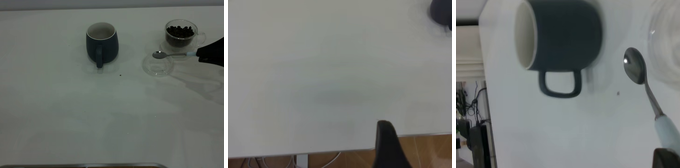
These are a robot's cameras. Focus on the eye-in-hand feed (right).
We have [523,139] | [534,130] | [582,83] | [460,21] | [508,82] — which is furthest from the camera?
[460,21]

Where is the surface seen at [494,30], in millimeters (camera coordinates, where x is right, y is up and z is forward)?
(-198, 144, 763)

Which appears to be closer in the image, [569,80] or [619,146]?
[619,146]

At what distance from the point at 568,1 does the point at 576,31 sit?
4.0 cm

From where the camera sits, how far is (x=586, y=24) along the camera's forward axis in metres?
0.328

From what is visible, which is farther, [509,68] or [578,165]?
[509,68]

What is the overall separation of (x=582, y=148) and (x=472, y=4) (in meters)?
0.599

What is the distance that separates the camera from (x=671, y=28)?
251mm

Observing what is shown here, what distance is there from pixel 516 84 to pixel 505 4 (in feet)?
0.617

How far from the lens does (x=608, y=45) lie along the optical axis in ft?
1.089

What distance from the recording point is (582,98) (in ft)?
1.294

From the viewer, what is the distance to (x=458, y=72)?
35.23 inches

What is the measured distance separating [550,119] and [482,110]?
950mm

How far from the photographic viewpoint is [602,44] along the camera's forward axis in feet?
1.124

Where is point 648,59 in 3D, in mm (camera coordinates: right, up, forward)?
(81, 24, 278)

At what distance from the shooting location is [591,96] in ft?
1.226

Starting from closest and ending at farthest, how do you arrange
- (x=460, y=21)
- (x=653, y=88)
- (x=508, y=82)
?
(x=653, y=88) → (x=508, y=82) → (x=460, y=21)

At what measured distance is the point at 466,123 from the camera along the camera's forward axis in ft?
5.886

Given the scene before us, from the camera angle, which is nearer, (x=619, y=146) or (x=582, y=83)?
(x=619, y=146)

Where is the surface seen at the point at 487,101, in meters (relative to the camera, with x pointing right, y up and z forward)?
(-0.386, -0.084, 1.339)

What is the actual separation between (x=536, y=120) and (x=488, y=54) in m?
0.383

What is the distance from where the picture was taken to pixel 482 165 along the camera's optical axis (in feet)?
4.404

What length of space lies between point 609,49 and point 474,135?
1.280 metres
